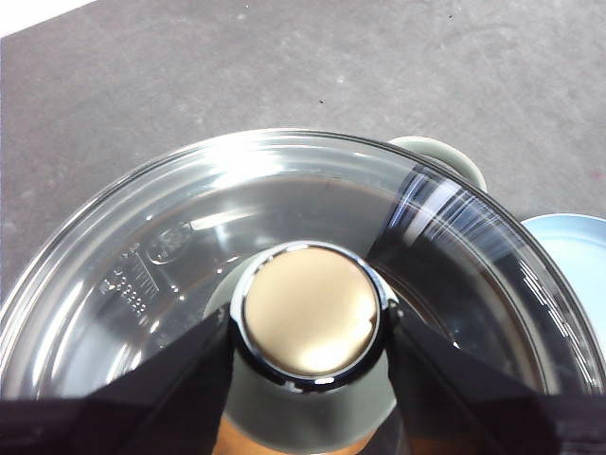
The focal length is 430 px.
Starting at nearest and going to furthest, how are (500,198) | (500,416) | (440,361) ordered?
(500,416), (440,361), (500,198)

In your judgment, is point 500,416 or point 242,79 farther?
point 242,79

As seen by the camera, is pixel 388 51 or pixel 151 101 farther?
pixel 388 51

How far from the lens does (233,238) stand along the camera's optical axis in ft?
0.682

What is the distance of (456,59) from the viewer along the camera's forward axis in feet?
1.588

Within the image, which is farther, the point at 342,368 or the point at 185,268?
the point at 185,268

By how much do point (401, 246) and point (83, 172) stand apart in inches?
11.73

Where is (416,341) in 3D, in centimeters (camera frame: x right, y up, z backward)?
(2.5, -2.7, -10.1)

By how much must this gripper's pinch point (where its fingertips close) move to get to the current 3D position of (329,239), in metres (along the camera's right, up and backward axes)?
(0.010, 0.021, -0.081)

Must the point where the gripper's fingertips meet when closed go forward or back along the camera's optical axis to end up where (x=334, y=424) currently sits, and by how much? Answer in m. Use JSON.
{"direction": "back", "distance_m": 0.018}

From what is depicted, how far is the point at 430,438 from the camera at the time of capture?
93 mm

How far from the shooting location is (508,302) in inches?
7.51

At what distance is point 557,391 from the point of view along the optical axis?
0.177m

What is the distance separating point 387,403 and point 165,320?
0.116 m

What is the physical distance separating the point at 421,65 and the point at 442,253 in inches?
13.28

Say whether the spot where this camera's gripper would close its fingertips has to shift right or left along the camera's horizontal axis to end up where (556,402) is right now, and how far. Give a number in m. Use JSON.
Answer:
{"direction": "right", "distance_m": 0.032}

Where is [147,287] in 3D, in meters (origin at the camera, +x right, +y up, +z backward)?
(-0.073, -0.027, -0.194)

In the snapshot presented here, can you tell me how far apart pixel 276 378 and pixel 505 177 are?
14.33 inches

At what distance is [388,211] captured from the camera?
0.208 m

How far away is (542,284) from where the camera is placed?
18.6cm

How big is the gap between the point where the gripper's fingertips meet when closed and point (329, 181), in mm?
91

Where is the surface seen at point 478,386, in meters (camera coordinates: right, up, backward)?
(0.032, -0.030, -0.082)

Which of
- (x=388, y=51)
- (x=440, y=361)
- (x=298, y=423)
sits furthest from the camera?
(x=388, y=51)

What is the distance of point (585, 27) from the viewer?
530mm

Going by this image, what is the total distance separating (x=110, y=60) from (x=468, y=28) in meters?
0.405

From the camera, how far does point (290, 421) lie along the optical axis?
0.114 metres
